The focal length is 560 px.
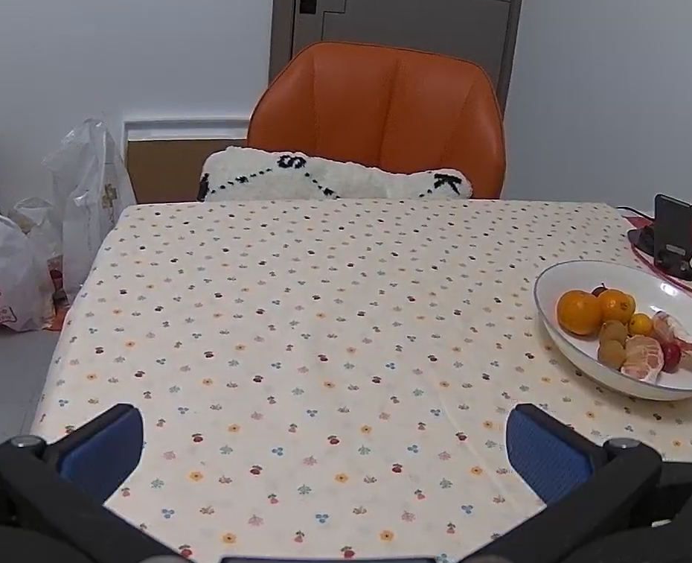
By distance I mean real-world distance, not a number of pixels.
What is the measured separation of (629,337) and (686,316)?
79 mm

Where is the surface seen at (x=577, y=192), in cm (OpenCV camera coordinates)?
(72.7, -27.7, 162.2)

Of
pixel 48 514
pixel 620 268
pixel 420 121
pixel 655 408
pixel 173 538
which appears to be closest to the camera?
pixel 48 514

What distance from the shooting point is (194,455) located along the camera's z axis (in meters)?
0.334

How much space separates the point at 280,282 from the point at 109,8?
1.510 m

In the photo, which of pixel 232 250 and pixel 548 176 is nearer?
pixel 232 250

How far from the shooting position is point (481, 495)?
328 mm

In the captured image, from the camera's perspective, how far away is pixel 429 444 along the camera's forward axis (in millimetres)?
365

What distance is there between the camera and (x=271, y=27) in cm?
169.5

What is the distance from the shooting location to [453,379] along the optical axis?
426 millimetres

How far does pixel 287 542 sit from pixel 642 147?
141.7cm

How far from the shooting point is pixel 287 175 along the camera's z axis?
947 millimetres

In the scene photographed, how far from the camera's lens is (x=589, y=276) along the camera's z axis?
534mm

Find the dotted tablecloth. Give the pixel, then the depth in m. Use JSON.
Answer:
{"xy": [303, 316], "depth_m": 0.482}

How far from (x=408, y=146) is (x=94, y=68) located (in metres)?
1.210

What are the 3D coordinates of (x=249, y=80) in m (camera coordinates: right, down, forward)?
(-0.325, -0.682, 1.780)

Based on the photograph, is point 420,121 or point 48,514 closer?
point 48,514

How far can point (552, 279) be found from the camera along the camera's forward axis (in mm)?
512
